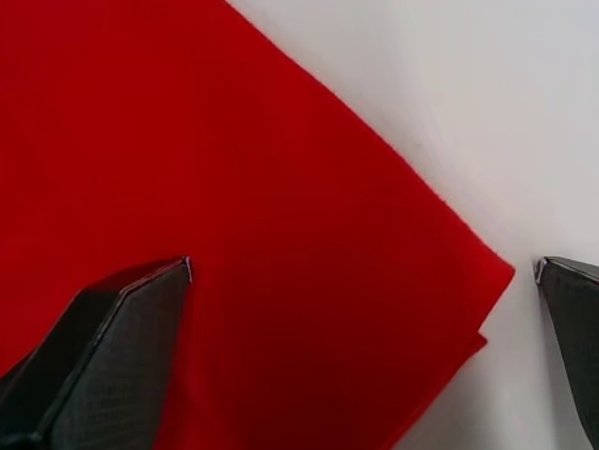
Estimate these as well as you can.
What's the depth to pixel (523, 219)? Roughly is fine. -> 10 centimeters from the camera.
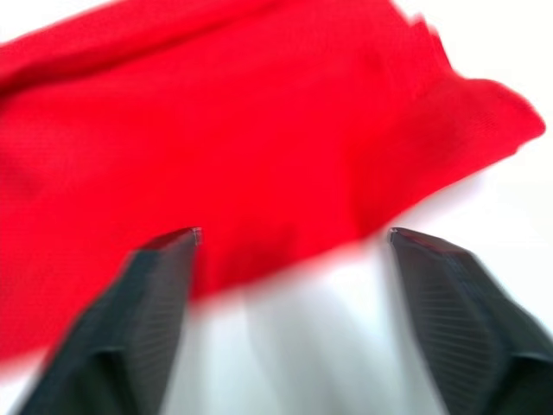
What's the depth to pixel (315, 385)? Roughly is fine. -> 9 centimeters from the camera.
